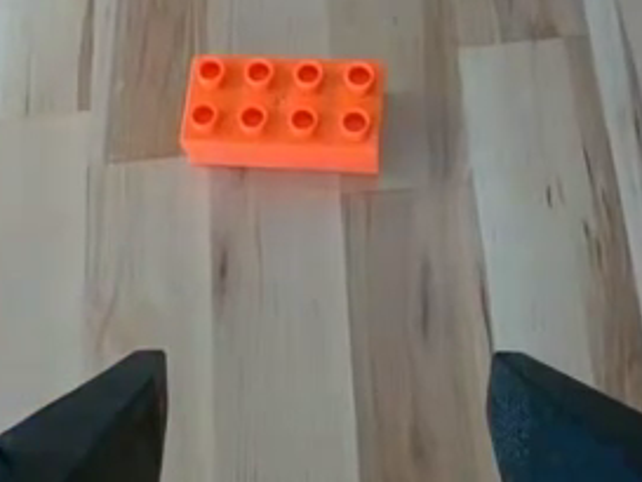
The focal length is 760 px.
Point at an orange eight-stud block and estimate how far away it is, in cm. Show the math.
Pixel: (283, 114)
Edge pixels: (185, 110), (383, 117)
Size in the image = sqrt((383 - 185)**2 + (117 - 110)**2) = 198 px
Actual size ~ 6.3 cm
Distance = focal length * actual size / size in the image = 760 * 6.3 / 198 = 24.2 cm
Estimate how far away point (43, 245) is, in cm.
26.5
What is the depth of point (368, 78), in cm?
24.1
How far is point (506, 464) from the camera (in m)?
0.10
